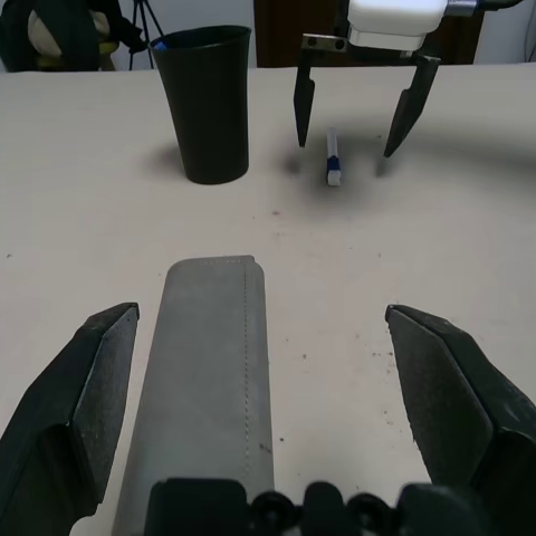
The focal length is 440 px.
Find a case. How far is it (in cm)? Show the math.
Position in the image: (208, 369)
Edges: (141, 395), (269, 395)
Size in the image = 269 - 141 = 128 px
Real size: about 5.6 cm
Depth = focal length * real size / size in the image = 440 * 5.6 / 128 = 19.2 cm
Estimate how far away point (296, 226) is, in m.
0.325
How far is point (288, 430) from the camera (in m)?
0.196
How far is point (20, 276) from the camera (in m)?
0.316
